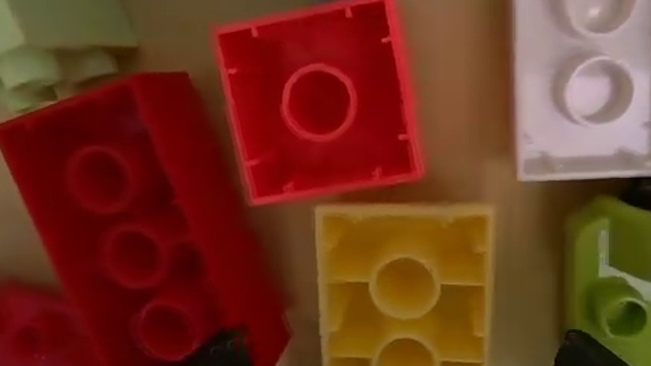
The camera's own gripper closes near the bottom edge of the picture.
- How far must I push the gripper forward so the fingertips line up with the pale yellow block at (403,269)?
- 0.9 cm
